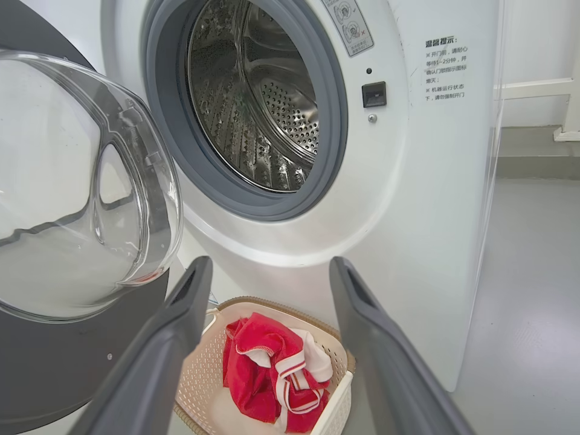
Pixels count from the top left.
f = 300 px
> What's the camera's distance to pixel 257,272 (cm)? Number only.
55.1
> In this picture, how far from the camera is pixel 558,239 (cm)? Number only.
72.6
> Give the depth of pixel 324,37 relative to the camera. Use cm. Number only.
29.0
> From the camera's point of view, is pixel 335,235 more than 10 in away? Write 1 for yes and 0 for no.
1
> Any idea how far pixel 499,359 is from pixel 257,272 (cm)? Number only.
43.4
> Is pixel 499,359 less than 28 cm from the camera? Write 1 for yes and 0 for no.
0
